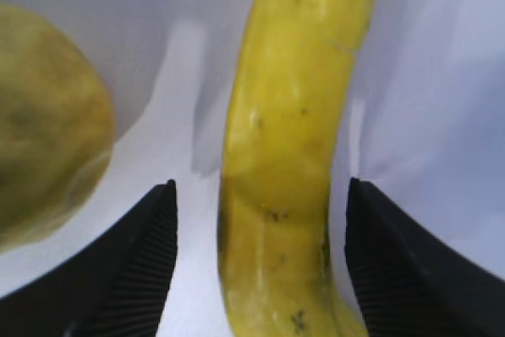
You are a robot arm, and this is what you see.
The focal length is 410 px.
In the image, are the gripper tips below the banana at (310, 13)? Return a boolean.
True
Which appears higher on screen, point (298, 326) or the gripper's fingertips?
The gripper's fingertips
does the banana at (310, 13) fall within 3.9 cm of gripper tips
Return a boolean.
False
